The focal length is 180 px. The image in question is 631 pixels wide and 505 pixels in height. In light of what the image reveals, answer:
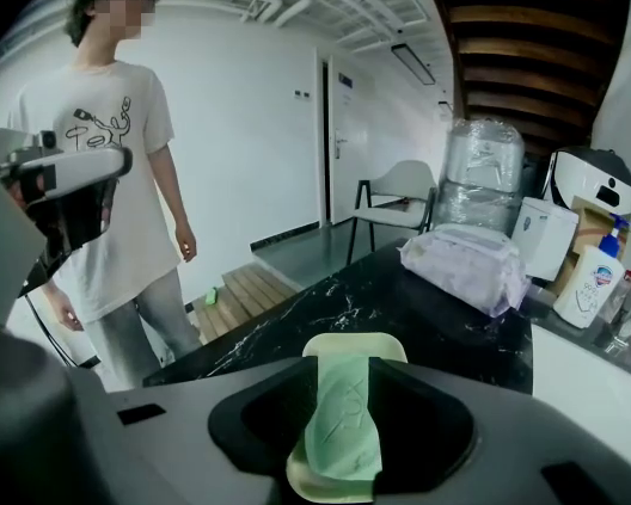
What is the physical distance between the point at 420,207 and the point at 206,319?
418.9 cm

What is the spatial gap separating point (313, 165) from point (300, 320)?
205.5 cm

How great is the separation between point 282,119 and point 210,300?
69.30 inches

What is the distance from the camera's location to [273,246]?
1896 mm

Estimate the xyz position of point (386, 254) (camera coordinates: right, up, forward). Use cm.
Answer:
(13.0, -0.3, 31.6)

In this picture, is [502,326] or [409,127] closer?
[502,326]

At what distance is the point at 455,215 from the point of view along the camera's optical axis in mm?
994

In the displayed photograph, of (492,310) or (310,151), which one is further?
(310,151)

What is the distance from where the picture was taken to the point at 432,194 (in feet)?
2.829

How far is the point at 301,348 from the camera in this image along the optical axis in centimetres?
15.9

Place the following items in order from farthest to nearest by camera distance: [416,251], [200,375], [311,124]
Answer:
[311,124] > [416,251] > [200,375]

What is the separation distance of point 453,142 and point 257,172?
158.9 centimetres

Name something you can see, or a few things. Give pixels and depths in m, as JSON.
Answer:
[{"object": "pale soap dish", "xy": [353, 349], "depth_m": 0.136}, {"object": "black tabletop", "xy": [435, 313], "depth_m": 0.178}]

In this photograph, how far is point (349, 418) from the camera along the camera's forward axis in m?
0.092

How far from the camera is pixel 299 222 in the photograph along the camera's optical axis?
82.35 inches

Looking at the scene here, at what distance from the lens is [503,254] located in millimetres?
146

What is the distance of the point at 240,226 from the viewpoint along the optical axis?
1.676m

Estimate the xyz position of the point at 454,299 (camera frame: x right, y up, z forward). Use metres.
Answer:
(0.183, -0.059, 0.192)
